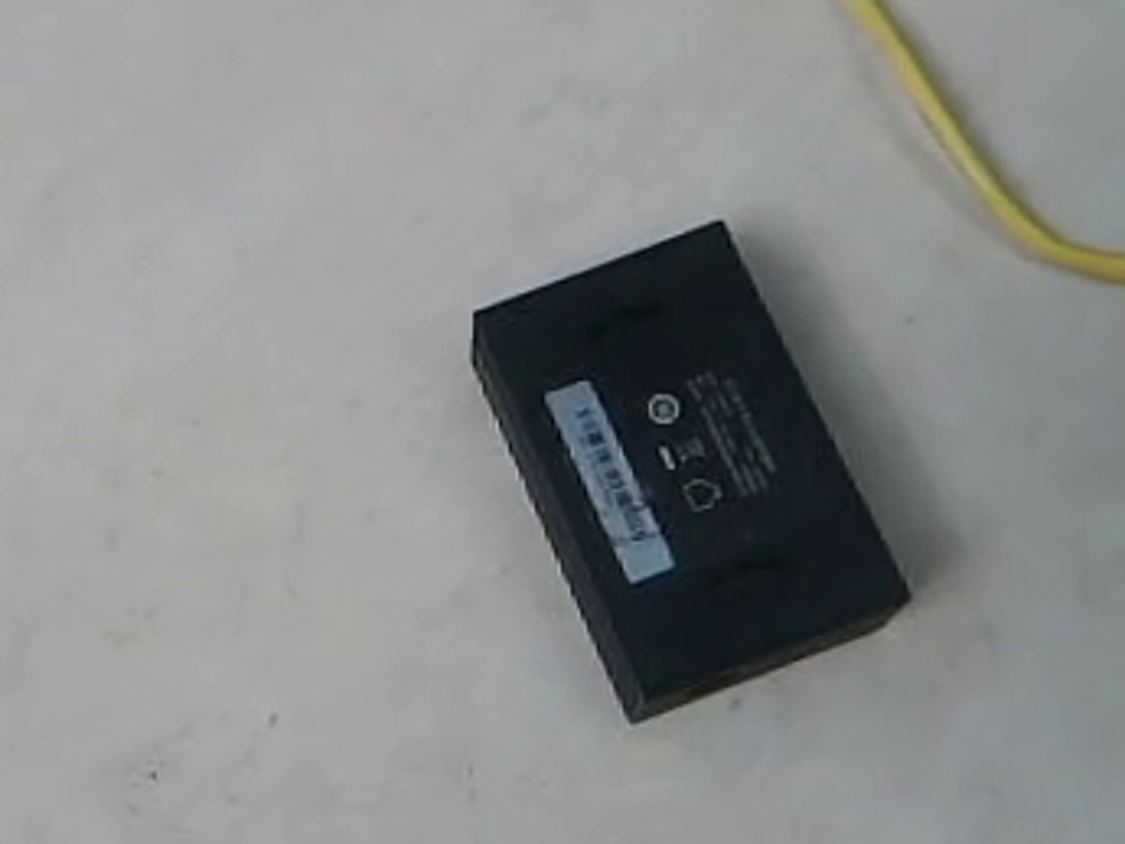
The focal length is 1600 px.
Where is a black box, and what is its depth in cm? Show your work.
Pixel: (719, 545)
Edges: (598, 267), (774, 667)
Span in pixels = √((774 − 598)² + (667 − 267)²) = 437 px
Actual span ≈ 8.2 cm
Depth = focal length × actual span ÷ span in pixels = 1600 × 8.2 ÷ 437 = 30.0 cm
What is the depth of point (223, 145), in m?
0.34
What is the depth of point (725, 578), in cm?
28.5
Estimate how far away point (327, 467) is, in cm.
31.8
